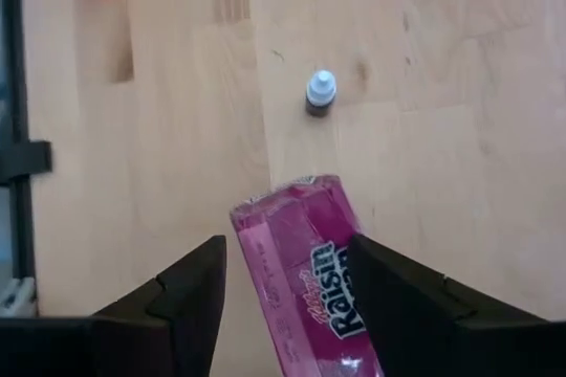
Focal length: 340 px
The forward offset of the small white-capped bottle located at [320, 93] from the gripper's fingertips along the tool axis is 4.4 in.
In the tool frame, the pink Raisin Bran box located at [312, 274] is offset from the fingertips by 0.4 in to the right, 0.4 in down and 0.0 in forward.
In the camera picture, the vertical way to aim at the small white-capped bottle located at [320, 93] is up.
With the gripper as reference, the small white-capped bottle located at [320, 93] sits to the right.
